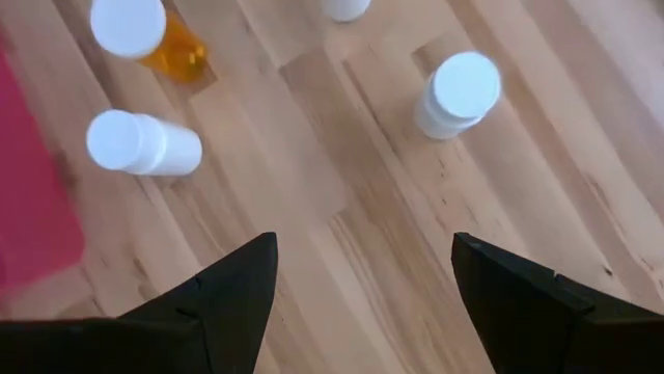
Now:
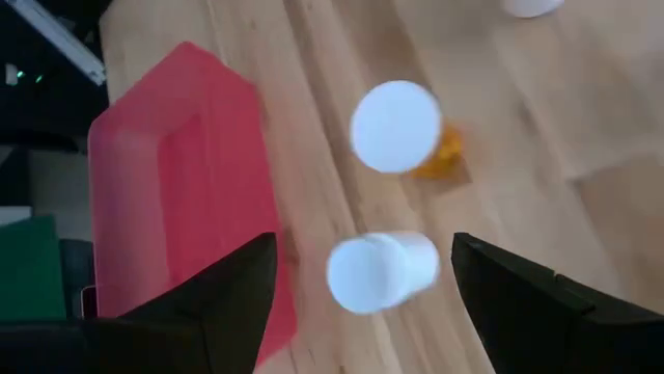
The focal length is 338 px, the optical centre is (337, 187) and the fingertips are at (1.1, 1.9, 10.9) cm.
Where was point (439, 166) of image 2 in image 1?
[189, 70]
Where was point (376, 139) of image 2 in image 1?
[112, 25]
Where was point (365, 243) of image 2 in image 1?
[124, 113]
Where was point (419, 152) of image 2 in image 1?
[151, 39]
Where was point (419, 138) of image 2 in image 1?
[150, 27]
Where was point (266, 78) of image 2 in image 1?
out of view
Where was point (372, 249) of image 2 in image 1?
[132, 119]
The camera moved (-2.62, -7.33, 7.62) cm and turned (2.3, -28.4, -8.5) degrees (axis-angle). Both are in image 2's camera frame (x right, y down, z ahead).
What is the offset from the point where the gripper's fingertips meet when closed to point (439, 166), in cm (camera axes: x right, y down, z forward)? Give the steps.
Same point in image 1: (189, 70)
Lens distortion: small
Without the rotation = (189, 70) rotated by (-2.3, 28.4, 8.5) degrees = (381, 86)
Parallax in y = 86 - 166 = -80 px
Pixels from centre = 86 - 187 = -101 px
Depth = (focal length * move down - pixels from centre * move ahead) / parallax = (338 * (-7.33) - (-101) * 7.62) / (-80) = (-2477.54 - (-769.62)) / (-80) = -1707.92 / (-80) = 21.3 cm
Right of the camera = (x - centre x) * depth / focal length = (439 - 337) * 21.3 / 338 = 6.4 cm
Down from the camera = (y - centre y) * depth / focal length = (166 - 187) * 21.3 / 338 = -1.3 cm
From the fingertips = (right, down, depth) - fingertips = (6.4, -1.3, 21.3) - (1.1, 1.9, 10.9) = (5.3, -3.2, 10.4) cm
Between the fingers? no
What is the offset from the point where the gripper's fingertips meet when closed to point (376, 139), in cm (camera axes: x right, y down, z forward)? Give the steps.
Same point in image 1: (112, 25)
Lens distortion: small
Without the rotation = (112, 25) rotated by (-2.3, 28.4, 8.5) degrees = (327, 49)
Parallax in y = 49 - 139 = -90 px
Pixels from centre = 49 - 187 = -138 px
Depth = (focal length * move down - pixels from centre * move ahead) / parallax = (338 * (-7.33) - (-138) * 7.62) / (-90) = (-2477.54 - (-1051.56)) / (-90) = -1425.98 / (-90) = 15.8 cm
Right of the camera = (x - centre x) * depth / focal length = (376 - 337) * 15.8 / 338 = 1.8 cm
Down from the camera = (y - centre y) * depth / focal length = (139 - 187) * 15.8 / 338 = -2.2 cm
From the fingertips = (right, down, depth) - fingertips = (1.8, -2.2, 15.8) - (1.1, 1.9, 10.9) = (0.7, -4.1, 4.9) cm
Between the fingers? no
